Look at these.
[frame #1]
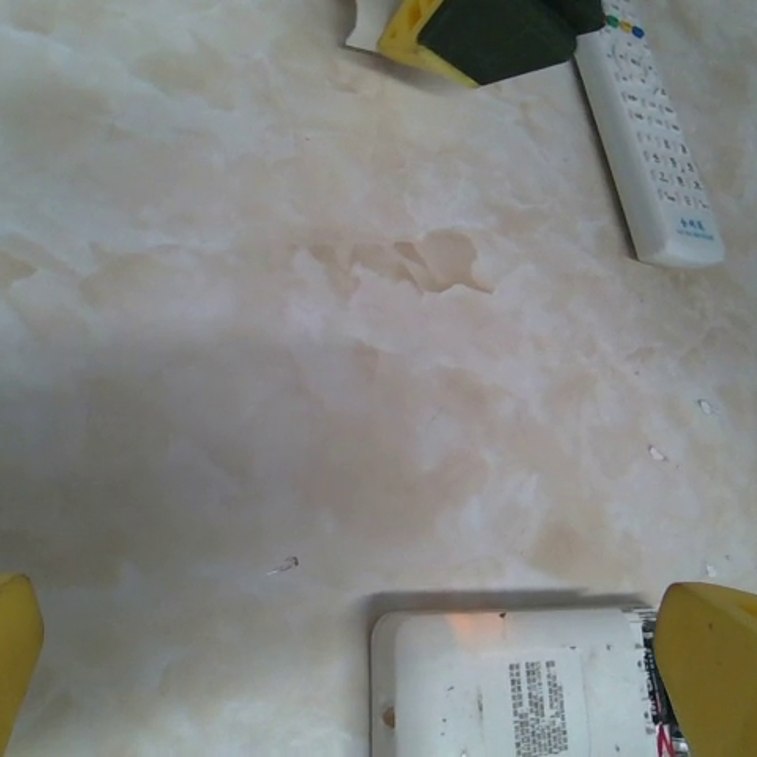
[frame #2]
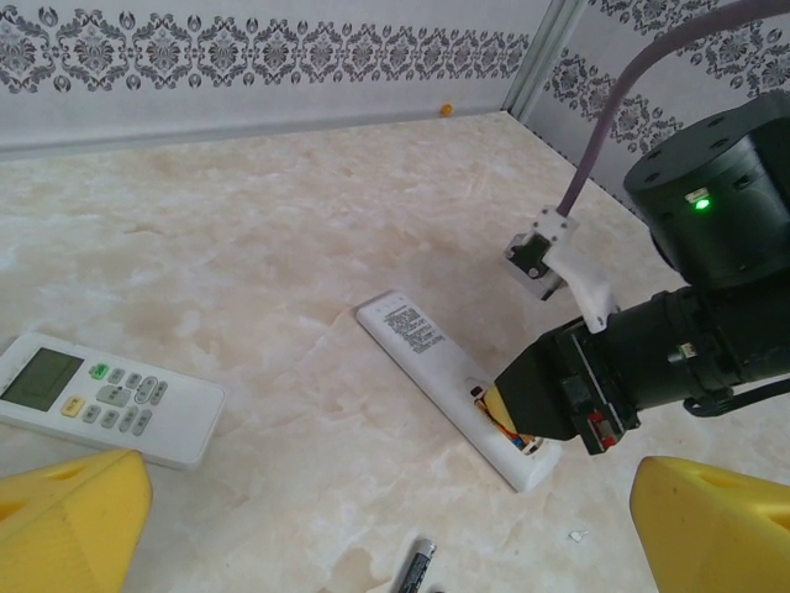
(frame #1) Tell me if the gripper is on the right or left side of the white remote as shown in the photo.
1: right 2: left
2
